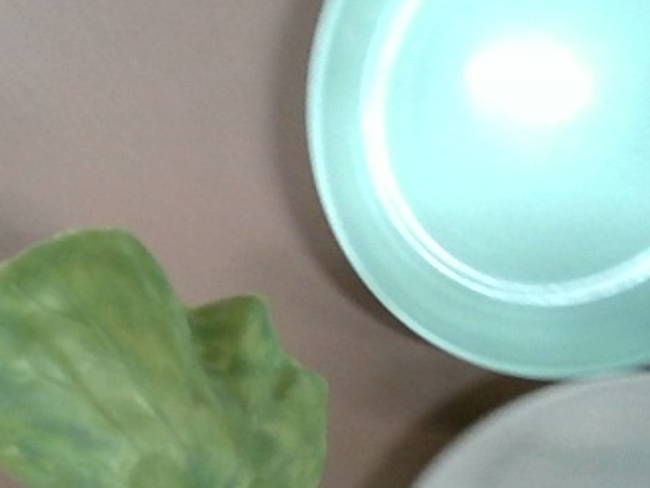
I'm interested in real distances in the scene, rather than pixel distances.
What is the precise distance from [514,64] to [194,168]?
0.121 metres

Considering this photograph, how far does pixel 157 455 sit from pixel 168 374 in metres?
0.015

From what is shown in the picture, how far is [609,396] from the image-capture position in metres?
0.310

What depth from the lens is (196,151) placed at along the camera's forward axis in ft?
0.941

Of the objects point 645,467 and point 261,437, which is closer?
point 261,437

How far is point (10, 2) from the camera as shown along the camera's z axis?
26.8cm

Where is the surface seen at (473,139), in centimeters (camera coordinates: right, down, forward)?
(5.3, -3.7, 29.2)

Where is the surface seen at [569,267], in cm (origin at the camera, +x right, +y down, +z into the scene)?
(9.3, 1.0, 30.5)

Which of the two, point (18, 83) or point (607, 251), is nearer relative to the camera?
point (18, 83)

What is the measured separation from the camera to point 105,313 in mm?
135

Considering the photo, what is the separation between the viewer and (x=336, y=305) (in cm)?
30.6

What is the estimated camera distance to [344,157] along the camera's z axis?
27.6cm

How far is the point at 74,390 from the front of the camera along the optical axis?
0.135 m

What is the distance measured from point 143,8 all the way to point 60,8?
2.9 cm

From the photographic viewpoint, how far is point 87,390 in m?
0.135

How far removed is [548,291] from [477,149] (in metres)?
0.062

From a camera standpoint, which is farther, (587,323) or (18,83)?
(587,323)

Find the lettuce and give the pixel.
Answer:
[139,409]
